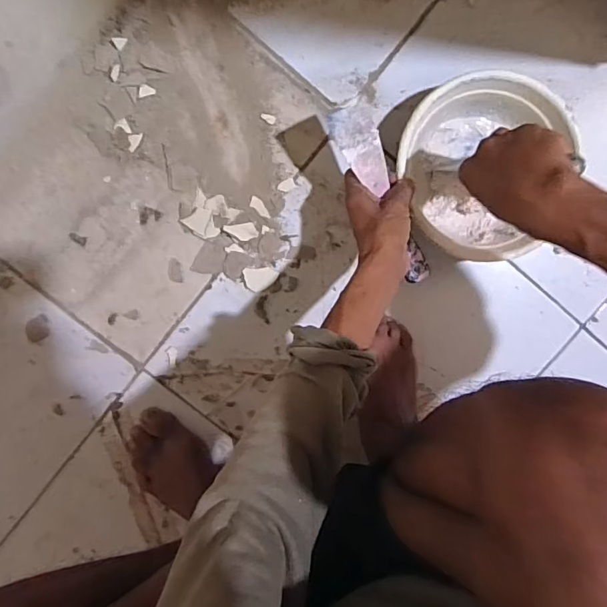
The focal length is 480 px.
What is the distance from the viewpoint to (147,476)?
613mm

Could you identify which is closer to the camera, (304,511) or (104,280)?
(304,511)

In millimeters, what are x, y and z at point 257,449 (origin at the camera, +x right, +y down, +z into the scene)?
(-33, 105, 347)

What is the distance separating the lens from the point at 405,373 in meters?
0.59

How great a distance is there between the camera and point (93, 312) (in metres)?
0.60

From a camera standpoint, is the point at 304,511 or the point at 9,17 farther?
the point at 9,17

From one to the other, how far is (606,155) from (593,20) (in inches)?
6.16

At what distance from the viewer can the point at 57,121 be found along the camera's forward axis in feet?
1.86

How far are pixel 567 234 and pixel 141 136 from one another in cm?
46.4

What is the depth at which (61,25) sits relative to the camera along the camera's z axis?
0.49m

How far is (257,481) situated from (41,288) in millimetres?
420

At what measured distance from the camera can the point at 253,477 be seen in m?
0.34

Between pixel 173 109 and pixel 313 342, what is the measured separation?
0.35m

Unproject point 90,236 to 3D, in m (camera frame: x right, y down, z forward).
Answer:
(-0.259, -0.082, 0.588)

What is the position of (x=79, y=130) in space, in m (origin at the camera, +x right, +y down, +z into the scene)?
(-0.264, -0.204, 0.569)

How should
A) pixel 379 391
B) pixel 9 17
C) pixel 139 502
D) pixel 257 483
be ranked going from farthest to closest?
pixel 139 502 > pixel 379 391 > pixel 9 17 > pixel 257 483

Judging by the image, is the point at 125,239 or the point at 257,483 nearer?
the point at 257,483

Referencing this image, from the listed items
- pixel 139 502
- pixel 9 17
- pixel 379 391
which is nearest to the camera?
pixel 9 17

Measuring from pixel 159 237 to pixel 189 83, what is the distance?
18.4 centimetres

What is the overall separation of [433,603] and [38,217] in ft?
1.88

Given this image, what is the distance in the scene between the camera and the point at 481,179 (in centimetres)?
41.9

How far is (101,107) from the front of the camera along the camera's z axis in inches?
22.12

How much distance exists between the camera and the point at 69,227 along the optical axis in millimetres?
586
